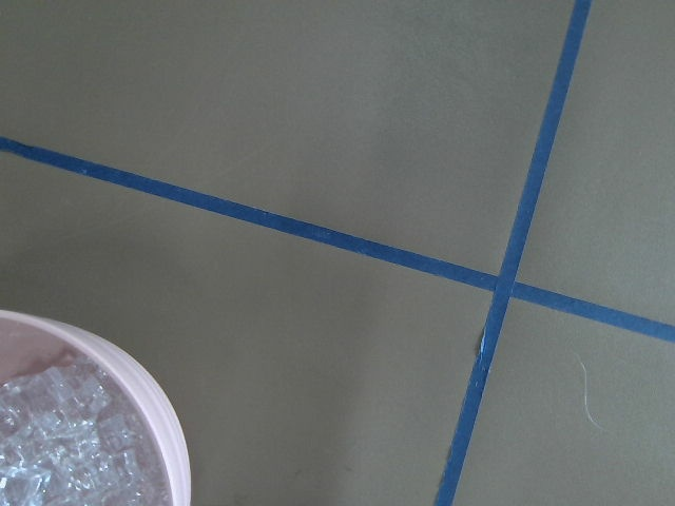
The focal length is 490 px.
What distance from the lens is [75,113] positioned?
13.16 inches

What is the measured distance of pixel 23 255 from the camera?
33.1cm

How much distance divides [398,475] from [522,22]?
0.999 ft

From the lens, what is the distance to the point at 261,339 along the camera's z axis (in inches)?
12.56

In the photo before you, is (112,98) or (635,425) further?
(112,98)

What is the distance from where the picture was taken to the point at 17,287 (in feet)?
1.084

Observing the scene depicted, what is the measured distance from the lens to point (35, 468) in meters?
0.264

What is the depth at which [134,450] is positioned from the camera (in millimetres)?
283

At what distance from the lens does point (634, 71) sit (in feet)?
1.028

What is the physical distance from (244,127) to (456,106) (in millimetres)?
141

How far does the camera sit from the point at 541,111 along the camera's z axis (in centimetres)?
31.5

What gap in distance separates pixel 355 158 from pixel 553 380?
0.189m

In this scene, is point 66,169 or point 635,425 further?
point 66,169

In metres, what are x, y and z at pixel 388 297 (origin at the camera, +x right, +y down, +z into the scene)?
(0.032, 0.030, 0.315)

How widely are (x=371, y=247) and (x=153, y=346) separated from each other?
158 mm

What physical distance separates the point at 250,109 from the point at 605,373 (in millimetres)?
286

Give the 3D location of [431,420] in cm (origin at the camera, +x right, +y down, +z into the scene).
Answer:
(5.9, 10.7, 31.0)

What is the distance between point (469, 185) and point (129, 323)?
0.794 feet

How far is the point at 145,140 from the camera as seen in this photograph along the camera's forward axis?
1.084 ft

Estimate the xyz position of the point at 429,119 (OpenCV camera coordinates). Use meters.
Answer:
(0.060, -0.086, 0.319)
